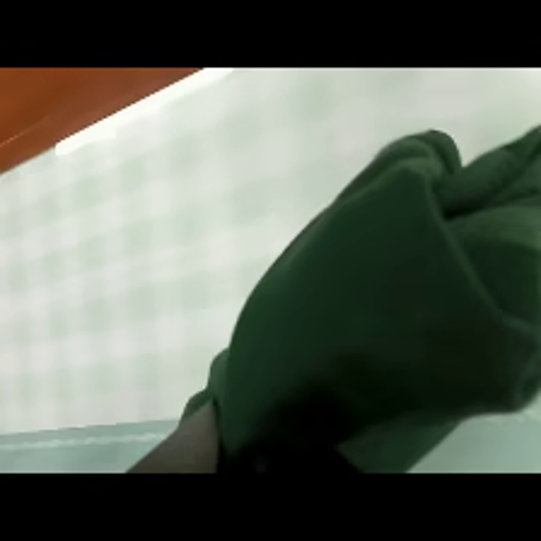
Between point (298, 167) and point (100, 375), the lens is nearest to point (298, 167).
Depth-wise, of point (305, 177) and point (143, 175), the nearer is point (305, 177).
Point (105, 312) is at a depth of 70 centimeters.
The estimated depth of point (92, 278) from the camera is 71 centimeters.
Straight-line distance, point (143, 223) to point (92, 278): 11 centimeters.
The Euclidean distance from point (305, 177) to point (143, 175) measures 21 centimeters.
